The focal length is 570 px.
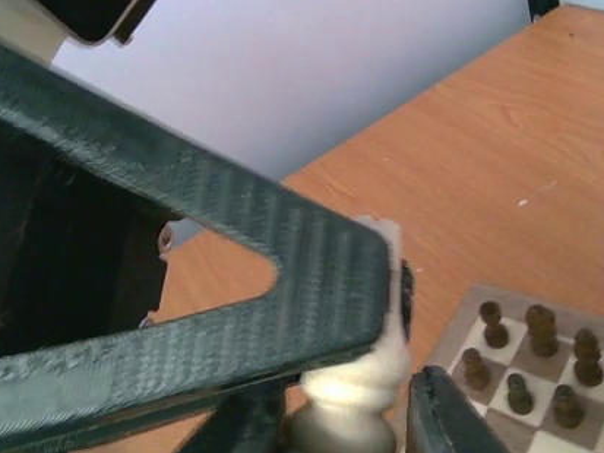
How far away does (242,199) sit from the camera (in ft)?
0.263

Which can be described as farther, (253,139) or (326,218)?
(253,139)

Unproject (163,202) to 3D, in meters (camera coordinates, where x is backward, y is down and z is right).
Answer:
(-0.081, -0.003, -0.019)

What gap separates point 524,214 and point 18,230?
438 millimetres

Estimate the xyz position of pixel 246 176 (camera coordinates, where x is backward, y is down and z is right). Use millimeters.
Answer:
(-81, -7, -8)

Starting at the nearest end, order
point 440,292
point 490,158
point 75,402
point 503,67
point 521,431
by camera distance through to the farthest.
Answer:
point 75,402
point 521,431
point 440,292
point 490,158
point 503,67

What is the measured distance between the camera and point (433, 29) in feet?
2.294

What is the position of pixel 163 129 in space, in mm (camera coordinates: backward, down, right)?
(-84, -14, -20)

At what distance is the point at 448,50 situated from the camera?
0.724 meters

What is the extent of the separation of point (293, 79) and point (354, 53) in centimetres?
8.4

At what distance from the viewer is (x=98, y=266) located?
119mm

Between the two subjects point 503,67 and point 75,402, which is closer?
point 75,402

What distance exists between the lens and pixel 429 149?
57.4cm

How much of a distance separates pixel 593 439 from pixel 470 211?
0.229m

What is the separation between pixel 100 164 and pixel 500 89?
59.2 cm

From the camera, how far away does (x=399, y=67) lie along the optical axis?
704mm

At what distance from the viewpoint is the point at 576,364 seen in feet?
1.059

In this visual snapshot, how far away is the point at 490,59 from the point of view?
0.653 m

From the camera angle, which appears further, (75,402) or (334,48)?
(334,48)

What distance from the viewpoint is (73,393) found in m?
0.075

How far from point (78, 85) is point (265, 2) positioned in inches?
21.67

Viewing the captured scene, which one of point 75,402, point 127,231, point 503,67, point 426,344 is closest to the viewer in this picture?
point 75,402

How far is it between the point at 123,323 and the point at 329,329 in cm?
6.0
